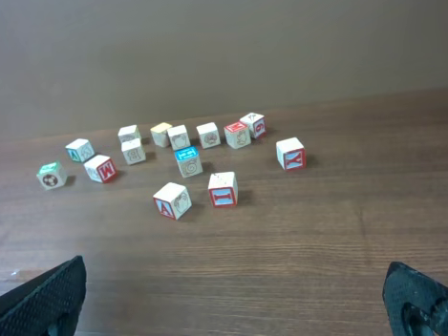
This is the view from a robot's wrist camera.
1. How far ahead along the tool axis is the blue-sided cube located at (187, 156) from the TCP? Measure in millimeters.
325
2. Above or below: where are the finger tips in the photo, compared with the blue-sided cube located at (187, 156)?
below
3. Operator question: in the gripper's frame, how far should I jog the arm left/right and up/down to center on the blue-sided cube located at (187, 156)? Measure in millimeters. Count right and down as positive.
(-68, 99)
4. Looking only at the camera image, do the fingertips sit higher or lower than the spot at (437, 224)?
lower
